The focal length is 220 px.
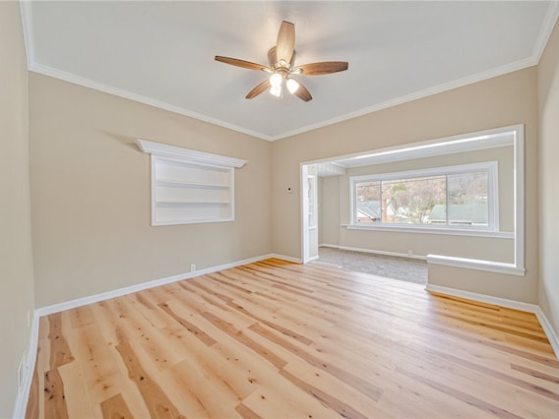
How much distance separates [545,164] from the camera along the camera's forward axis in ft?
6.56

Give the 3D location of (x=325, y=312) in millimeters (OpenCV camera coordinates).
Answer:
(538, 1175, 2460)

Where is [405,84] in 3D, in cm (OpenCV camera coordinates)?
(168, -166, 278)

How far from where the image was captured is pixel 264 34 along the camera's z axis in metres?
2.06

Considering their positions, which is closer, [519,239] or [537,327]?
[537,327]

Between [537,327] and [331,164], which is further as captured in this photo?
[331,164]

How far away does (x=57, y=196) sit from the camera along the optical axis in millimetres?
2656

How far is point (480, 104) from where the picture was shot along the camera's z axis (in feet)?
8.42

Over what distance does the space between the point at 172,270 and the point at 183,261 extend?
0.21m

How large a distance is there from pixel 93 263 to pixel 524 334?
4727mm

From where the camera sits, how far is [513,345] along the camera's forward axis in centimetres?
175

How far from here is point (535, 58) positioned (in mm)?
2173

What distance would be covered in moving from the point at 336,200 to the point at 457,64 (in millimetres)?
4494

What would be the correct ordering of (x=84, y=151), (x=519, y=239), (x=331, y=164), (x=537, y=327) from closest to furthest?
(x=537, y=327) → (x=519, y=239) → (x=84, y=151) → (x=331, y=164)

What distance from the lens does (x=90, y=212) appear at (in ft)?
9.37

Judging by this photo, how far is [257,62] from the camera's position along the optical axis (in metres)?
2.45

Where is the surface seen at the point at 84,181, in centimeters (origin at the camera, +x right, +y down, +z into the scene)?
(-239, -35, 282)

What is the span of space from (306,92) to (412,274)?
3.49 metres

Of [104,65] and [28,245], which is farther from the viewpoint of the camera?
[104,65]

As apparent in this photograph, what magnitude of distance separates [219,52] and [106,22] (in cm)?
95

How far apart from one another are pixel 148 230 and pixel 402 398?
3.47m

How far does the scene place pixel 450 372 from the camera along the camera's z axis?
5.00 feet

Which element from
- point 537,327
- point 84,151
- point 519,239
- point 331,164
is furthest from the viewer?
point 331,164
